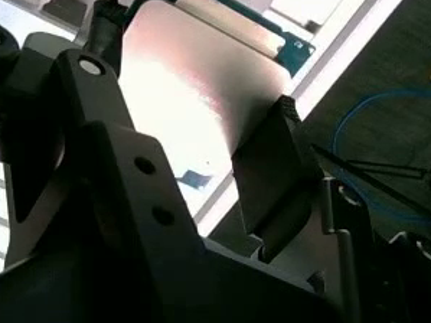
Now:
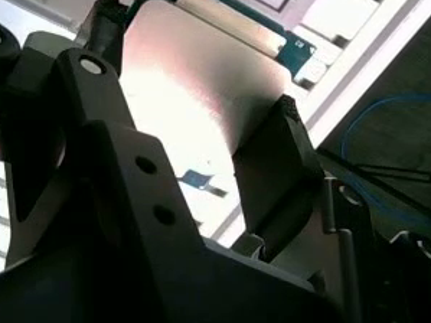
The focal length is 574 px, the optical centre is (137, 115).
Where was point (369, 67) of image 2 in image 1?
[341, 52]
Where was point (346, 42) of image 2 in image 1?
[318, 27]
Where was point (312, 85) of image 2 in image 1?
hidden
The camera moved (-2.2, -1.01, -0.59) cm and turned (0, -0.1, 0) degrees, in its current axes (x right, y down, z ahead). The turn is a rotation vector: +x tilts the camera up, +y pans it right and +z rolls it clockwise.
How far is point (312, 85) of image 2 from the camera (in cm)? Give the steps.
Match in image 1: hidden, so can't triangulate
Depth by eye ≈ 42.4 cm
